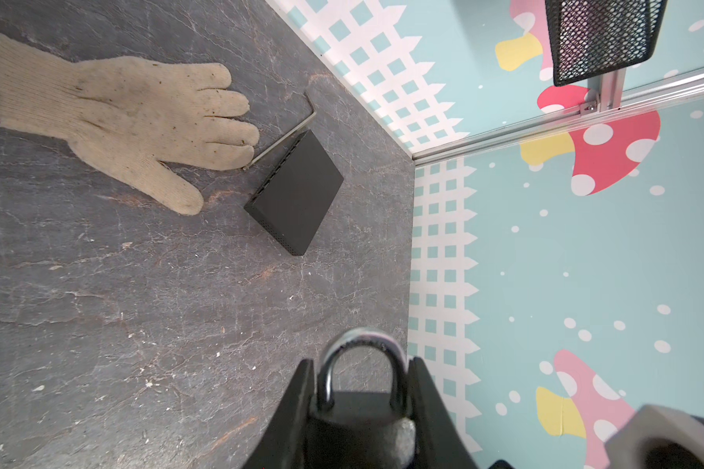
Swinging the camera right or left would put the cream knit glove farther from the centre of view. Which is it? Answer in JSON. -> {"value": "right"}
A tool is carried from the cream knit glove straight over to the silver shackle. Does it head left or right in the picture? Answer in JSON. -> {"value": "right"}
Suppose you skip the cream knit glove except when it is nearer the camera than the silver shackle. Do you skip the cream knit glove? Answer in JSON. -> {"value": "yes"}
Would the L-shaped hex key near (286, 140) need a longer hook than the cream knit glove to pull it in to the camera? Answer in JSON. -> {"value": "yes"}
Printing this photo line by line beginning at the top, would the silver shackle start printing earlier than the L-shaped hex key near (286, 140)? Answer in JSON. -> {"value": "no"}
